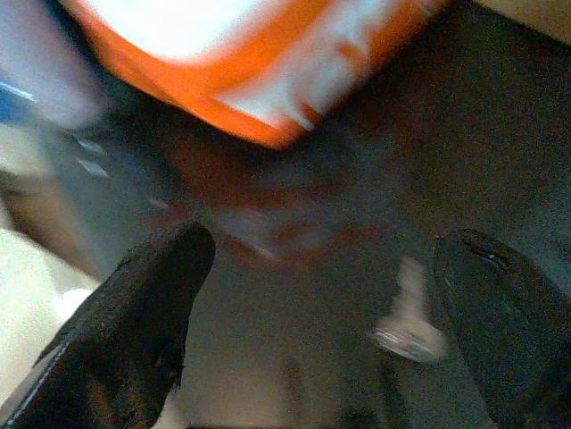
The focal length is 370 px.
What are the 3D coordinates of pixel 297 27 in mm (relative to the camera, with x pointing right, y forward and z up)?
(4, 192, 99)

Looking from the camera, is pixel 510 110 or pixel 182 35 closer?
pixel 182 35

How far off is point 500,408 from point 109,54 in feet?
0.947

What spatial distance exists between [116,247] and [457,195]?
9.11 inches

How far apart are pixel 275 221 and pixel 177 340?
169mm

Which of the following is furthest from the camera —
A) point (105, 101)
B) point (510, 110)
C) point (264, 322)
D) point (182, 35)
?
point (105, 101)

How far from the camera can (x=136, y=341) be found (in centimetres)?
6.3

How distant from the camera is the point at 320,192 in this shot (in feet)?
0.806

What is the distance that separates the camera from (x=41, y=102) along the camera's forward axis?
0.293 meters

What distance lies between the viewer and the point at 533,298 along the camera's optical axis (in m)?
0.068

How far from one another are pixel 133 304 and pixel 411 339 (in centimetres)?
16.7

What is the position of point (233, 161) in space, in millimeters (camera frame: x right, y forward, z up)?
(-41, 268, 39)

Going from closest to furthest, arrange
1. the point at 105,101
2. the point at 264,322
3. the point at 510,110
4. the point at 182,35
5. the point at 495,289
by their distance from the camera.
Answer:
the point at 495,289
the point at 182,35
the point at 264,322
the point at 510,110
the point at 105,101

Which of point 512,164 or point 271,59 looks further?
point 512,164

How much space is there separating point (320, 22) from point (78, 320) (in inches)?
7.52

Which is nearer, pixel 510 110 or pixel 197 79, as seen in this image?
pixel 197 79

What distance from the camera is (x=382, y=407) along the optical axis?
182 mm

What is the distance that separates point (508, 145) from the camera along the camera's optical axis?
0.782 ft

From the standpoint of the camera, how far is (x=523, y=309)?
66mm

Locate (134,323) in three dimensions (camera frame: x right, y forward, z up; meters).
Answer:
(-0.027, 0.062, -0.019)

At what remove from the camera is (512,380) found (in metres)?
0.068

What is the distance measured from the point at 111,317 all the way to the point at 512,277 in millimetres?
76

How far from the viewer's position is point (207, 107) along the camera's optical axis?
22.7cm
